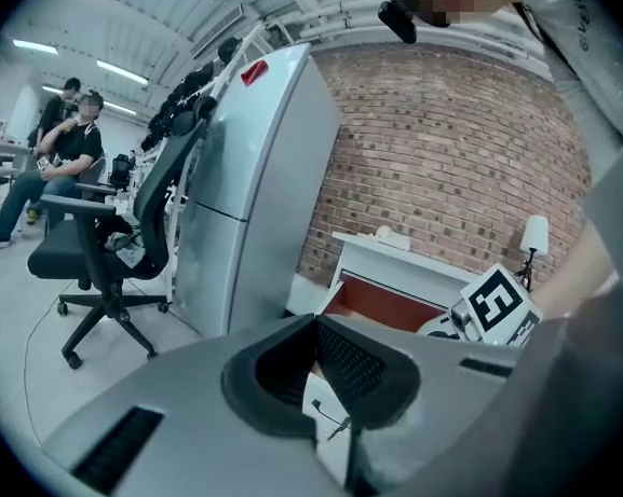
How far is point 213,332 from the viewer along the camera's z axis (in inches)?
25.39

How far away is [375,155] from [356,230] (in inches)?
18.81

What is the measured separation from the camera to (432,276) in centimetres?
32.0

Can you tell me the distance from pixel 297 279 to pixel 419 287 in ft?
2.792

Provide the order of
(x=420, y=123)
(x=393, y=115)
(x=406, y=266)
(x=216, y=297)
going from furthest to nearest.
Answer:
(x=393, y=115) → (x=420, y=123) → (x=216, y=297) → (x=406, y=266)

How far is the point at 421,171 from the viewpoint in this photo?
754 millimetres

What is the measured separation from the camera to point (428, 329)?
0.201 m

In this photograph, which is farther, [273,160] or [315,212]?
[315,212]

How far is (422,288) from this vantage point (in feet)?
1.105

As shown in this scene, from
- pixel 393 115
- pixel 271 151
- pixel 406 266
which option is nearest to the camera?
pixel 406 266

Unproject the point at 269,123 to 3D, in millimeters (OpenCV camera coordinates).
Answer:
(-150, -440, 471)

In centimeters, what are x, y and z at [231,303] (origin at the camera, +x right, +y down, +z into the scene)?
(-33.5, 23.6, 63.4)

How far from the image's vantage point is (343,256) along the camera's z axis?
17.03 inches

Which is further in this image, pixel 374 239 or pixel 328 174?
pixel 328 174

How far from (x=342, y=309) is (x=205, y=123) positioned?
798 mm

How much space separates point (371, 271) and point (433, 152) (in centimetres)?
87.0

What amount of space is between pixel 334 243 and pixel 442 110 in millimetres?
1120

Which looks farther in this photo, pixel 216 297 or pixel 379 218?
pixel 379 218

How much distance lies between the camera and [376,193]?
2.879 ft

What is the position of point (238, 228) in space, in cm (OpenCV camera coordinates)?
(-25.9, -7.0, 54.1)

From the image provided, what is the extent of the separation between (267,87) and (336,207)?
734 mm

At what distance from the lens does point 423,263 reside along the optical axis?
0.982ft

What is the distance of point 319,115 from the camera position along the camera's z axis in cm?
68.0
